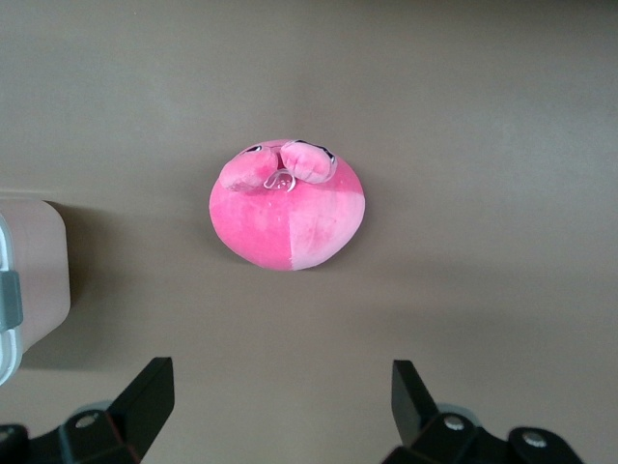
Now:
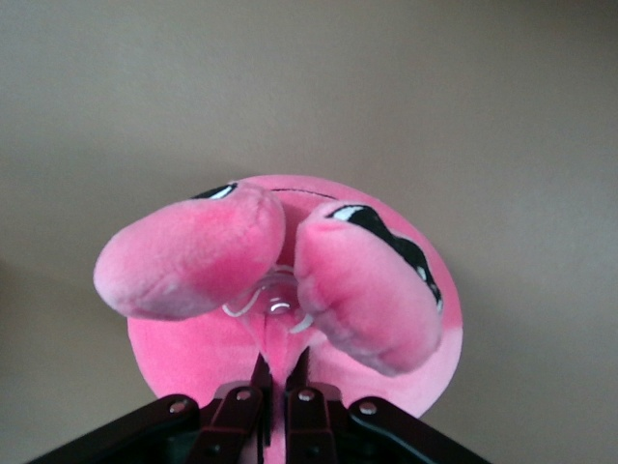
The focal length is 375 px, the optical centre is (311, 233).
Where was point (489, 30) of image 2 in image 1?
[341, 20]
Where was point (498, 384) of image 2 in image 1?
[400, 208]
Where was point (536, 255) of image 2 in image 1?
[399, 132]
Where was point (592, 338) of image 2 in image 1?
[442, 169]
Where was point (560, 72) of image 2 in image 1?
[383, 32]
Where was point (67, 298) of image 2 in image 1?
[156, 224]
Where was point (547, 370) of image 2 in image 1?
[424, 193]
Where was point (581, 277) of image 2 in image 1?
[427, 138]
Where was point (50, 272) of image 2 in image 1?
[144, 212]
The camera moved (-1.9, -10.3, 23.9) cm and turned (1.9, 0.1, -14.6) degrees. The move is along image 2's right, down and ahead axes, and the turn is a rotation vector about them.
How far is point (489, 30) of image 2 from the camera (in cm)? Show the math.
In image 1: (341, 20)
Lens distortion: small
Corrected for the turn = (341, 20) rotated by (-1.9, -0.1, 14.6) degrees = (390, 50)
Disparity in x = 390 − 489 = -99 px
Pixels from centre = 390 − 311 = 79 px
Depth = (focal length × move right − pixels from centre × move ahead) ÷ disparity = (375 × (-1.9) − 79 × 23.9) ÷ (-99) = (-712.5 − 1888.1) ÷ (-99) = -2600.6 ÷ (-99) = 26.3 cm
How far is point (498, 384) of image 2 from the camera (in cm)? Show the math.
In image 1: (400, 208)
Lens distortion: small
Corrected for the turn = (400, 208) rotated by (-1.9, -0.1, 14.6) degrees = (401, 243)
Disparity in y = 243 − 384 = -141 px
Pixels from centre = 243 − 233 = 10 px
Depth = (focal length × move down − pixels from centre × move ahead) ÷ disparity = (375 × (-10.3) − 10 × 23.9) ÷ (-141) = (-3862.5 − 239) ÷ (-141) = -4101.5 ÷ (-141) = 29.1 cm
